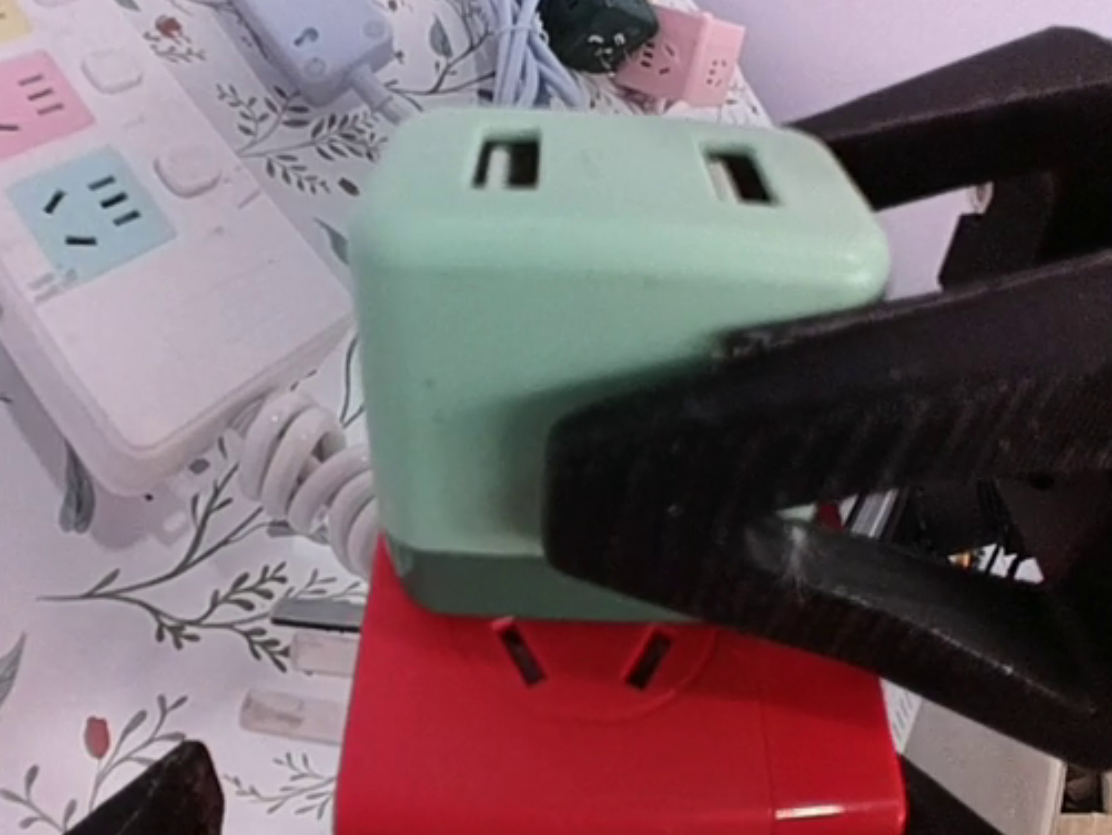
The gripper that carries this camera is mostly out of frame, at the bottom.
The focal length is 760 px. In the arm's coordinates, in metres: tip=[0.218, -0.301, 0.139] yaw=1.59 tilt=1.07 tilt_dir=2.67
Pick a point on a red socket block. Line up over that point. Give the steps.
Red socket block: at (658, 762)
Going straight down, the gripper lands at: (533, 799)
Error right in the picture ≈ -0.011 m, after correcting for the viewing angle (in raw pixels, the point is right of the landing spot)
Error up in the picture ≈ 0.005 m
Picture right, in the arm's axes = (cos(yaw), sin(yaw)) = (cos(1.59), sin(1.59)) = (-0.019, 1.000)
Picture up, in the arm's axes = (-sin(yaw), cos(yaw)) = (-1.000, -0.019)
Move = error right × picture right + error up × picture up = -0.011 × (-0.019, 1.000) + 0.005 × (-1.000, -0.019) = (-0.005, -0.011) m
New position = tip + move = (0.218, -0.301) + (-0.005, -0.011) = (0.213, -0.312) m
Length of the move = √((-0.005)² + (-0.011)²) = 0.012 m
Lined up to begin with (within 0.02 m)? 0.012 < 0.02, so yes
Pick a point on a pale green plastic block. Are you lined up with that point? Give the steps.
Pale green plastic block: at (509, 305)
Going straight down, the gripper lands at: (533, 799)
Error right in the picture ≈ -0.044 m
Error up in the picture ≈ 0.034 m
Picture right, in the arm's axes = (cos(yaw), sin(yaw)) = (cos(1.59), sin(1.59)) = (-0.019, 1.000)
Picture up, in the arm's axes = (-sin(yaw), cos(yaw)) = (-1.000, -0.019)
Move = error right × picture right + error up × picture up = -0.044 × (-0.019, 1.000) + 0.034 × (-1.000, -0.019) = (-0.033, -0.045) m
New position = tip + move = (0.218, -0.301) + (-0.033, -0.045) = (0.185, -0.346) m
Length of the move = √((-0.033)² + (-0.045)²) = 0.056 m
Lined up (within 0.02 m)? 0.056 ≥ 0.02, so no
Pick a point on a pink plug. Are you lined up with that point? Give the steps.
Pink plug: at (686, 63)
Going straight down, the gripper lands at: (533, 799)
Error right in the picture ≈ 0.190 m
Error up in the picture ≈ 0.384 m
Picture right, in the arm's axes = (cos(yaw), sin(yaw)) = (cos(1.59), sin(1.59)) = (-0.019, 1.000)
Picture up, in the arm's axes = (-sin(yaw), cos(yaw)) = (-1.000, -0.019)
Move = error right × picture right + error up × picture up = 0.190 × (-0.019, 1.000) + 0.384 × (-1.000, -0.019) = (-0.388, 0.183) m
New position = tip + move = (0.218, -0.301) + (-0.388, 0.183) = (-0.170, -0.118) m
Length of the move = √((-0.388)² + 0.183²) = 0.429 m
Lined up (within 0.02 m)? 0.429 ≥ 0.02, so no
